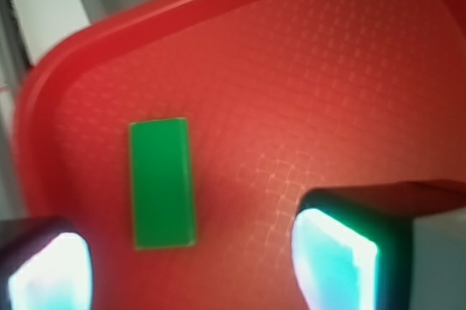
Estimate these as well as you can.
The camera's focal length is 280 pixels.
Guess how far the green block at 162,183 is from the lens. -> 5.3 in
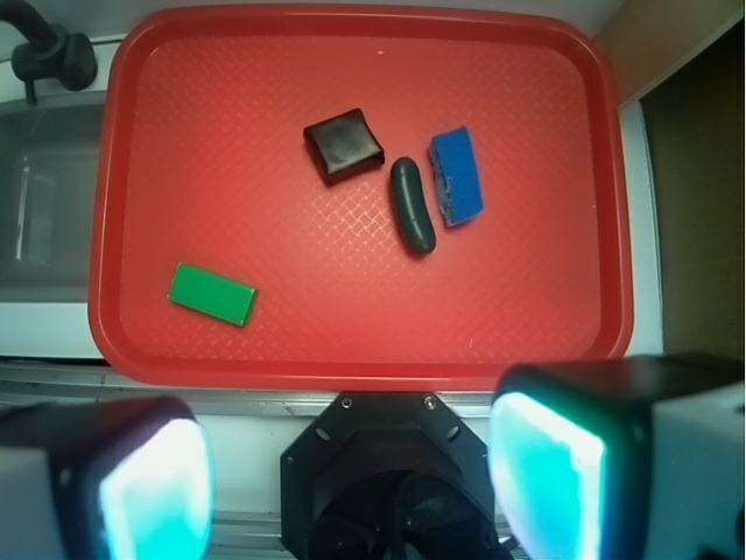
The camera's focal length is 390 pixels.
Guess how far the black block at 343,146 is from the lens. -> 10.9 in
